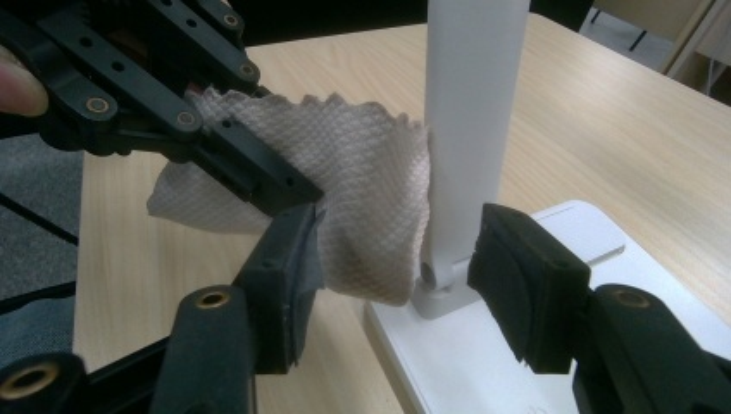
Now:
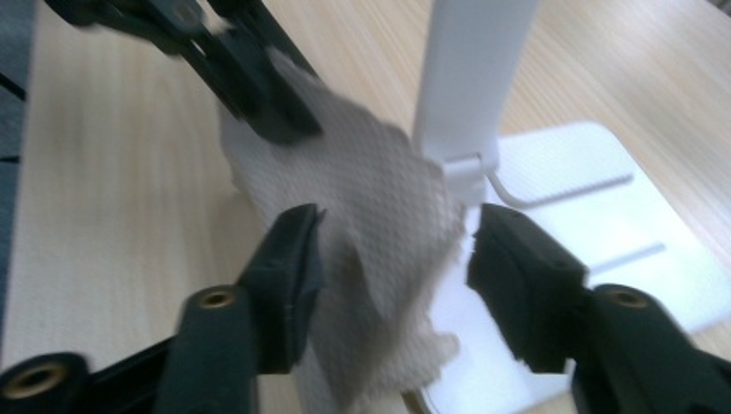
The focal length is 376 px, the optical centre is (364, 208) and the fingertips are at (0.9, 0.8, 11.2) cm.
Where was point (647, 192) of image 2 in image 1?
[640, 258]
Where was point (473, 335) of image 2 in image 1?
out of view
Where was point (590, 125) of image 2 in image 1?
[577, 202]
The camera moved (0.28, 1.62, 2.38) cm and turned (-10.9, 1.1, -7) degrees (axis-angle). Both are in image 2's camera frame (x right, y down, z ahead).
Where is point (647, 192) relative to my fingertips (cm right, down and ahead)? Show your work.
Match in image 1: (640, 258)
Lens distortion: small
With the camera's turn undone = (640, 258) rotated by (10.9, -1.1, 7) degrees = (621, 218)
Shift in x = 621 − 647 = -26 px
Pixels from centre = 621 − 364 = 257 px
Depth = (focal length × move right − pixels from centre × move ahead) ÷ shift = (376 × 0.28 − 257 × 2.38) ÷ (-26) = (105.28 − 611.66) ÷ (-26) = -506.38 ÷ (-26) = 19.5 cm
Right of the camera ≈ 14.9 cm
Down from the camera ≈ -0.9 cm
Offset = (right, down, depth) − fingertips = (14.9, -0.9, 19.5) − (0.9, 0.8, 11.2) = (14.0, -1.7, 8.3) cm
Between the fingers? no
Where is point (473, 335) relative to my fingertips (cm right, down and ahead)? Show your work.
Match in image 1: out of view, so can't triangulate
Estimated depth ≈ 15.2 cm
Right of the camera = (x − centre x) × depth ÷ focal length = (473 − 364) × 15.2 ÷ 376 = 4.4 cm
Down from the camera = (y − centre y) × depth ÷ focal length = (335 − 208) × 15.2 ÷ 376 = 5.1 cm
Offset = (right, down, depth) − fingertips = (4.4, 5.1, 15.2) − (0.9, 0.8, 11.2) = (3.5, 4.3, 4.0) cm
Between the fingers? no
